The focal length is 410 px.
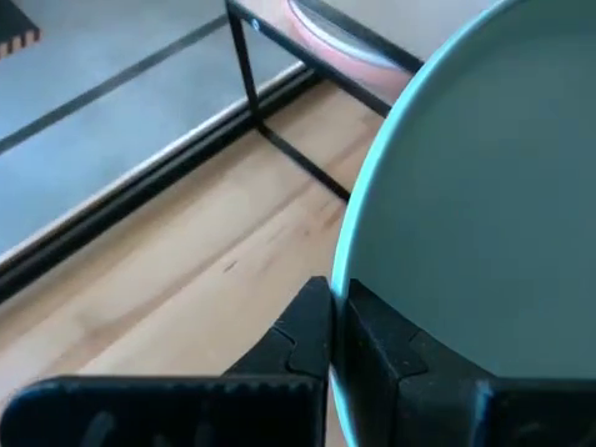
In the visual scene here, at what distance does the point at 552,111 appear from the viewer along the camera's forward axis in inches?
4.78

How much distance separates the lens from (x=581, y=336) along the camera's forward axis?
0.14 metres

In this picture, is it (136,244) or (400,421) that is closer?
(400,421)

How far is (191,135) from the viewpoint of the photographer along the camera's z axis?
1.355 feet

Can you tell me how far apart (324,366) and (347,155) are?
0.36 meters

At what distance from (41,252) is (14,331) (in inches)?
2.64

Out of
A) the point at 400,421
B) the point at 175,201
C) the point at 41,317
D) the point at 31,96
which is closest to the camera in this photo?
the point at 400,421

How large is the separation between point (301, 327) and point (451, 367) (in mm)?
27

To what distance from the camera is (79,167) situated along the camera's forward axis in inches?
59.92

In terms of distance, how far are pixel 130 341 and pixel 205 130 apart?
211 mm

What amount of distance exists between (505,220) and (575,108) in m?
0.04

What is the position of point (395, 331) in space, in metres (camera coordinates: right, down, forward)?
(0.018, 0.020, 0.074)

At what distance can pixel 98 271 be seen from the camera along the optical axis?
1.158ft

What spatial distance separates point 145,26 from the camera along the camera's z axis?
1.98 meters

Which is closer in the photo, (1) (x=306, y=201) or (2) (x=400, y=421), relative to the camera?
(2) (x=400, y=421)

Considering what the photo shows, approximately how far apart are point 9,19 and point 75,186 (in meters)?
1.24

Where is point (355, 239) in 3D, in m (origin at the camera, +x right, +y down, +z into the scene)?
(0.014, 0.004, 0.101)

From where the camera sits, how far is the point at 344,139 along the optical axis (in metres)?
0.42

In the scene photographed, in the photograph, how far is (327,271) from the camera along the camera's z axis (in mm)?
345

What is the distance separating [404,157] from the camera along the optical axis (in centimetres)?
11.1

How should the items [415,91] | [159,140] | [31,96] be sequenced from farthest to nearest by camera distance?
[31,96] > [159,140] > [415,91]

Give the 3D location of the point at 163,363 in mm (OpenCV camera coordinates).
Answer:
(-104, 109, 312)
